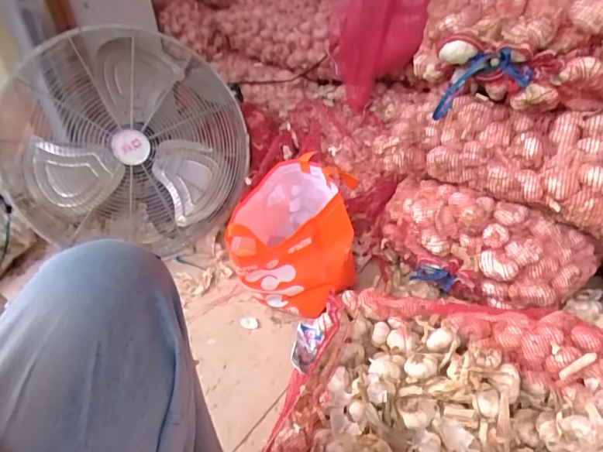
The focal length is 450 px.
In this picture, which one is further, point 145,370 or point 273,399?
point 273,399

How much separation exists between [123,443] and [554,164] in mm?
673

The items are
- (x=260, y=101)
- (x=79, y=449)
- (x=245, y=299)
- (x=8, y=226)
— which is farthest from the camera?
(x=260, y=101)

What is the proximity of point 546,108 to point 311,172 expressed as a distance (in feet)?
1.39

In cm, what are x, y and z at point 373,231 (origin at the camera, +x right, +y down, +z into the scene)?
(16.1, 1.3, 100.6)

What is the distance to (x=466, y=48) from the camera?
2.272 ft

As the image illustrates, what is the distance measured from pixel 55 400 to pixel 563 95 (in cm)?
74.3

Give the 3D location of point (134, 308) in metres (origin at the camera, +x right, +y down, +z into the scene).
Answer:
(-0.130, 0.064, 0.348)

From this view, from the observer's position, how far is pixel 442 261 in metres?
0.82

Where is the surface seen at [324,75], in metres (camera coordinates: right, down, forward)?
(0.063, -0.418, 1.242)

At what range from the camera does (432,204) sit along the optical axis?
0.82 m

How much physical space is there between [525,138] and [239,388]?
2.101 feet

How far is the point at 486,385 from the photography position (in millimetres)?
654

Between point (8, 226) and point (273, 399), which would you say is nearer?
point (273, 399)

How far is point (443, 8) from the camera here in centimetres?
77.9

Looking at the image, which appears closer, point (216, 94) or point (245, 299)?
point (245, 299)

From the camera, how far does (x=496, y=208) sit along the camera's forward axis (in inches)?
30.30

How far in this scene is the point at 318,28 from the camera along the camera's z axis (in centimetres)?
111.5

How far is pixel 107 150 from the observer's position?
40.23 inches

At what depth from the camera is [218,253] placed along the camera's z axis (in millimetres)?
1117

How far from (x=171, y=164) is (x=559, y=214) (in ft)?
2.69

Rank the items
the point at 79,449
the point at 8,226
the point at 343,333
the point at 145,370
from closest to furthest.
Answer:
the point at 79,449 → the point at 145,370 → the point at 343,333 → the point at 8,226

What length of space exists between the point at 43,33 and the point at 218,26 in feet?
1.56
